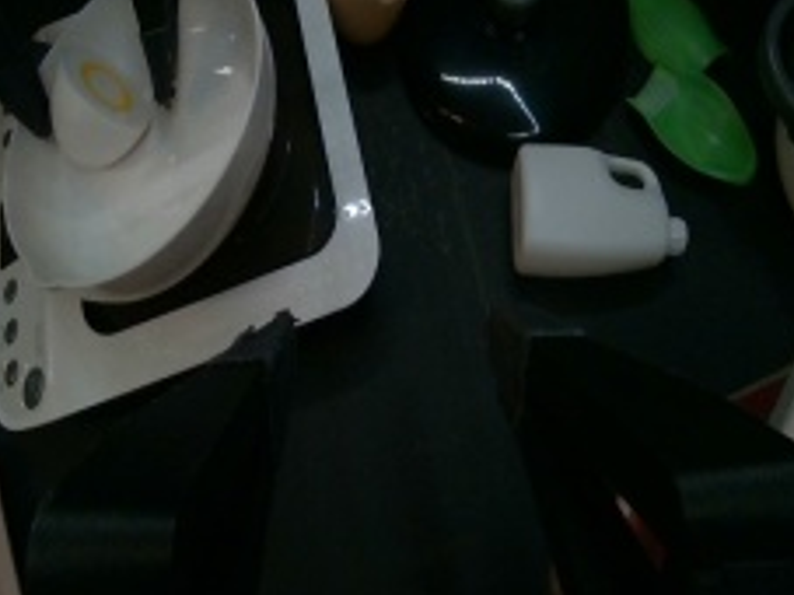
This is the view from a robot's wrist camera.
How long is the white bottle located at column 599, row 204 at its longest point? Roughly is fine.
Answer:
3 inches.
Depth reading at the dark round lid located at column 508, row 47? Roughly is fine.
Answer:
11 inches.
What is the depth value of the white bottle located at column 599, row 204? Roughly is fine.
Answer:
10 inches.
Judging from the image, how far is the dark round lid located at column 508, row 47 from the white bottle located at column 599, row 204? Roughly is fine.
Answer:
3 inches.
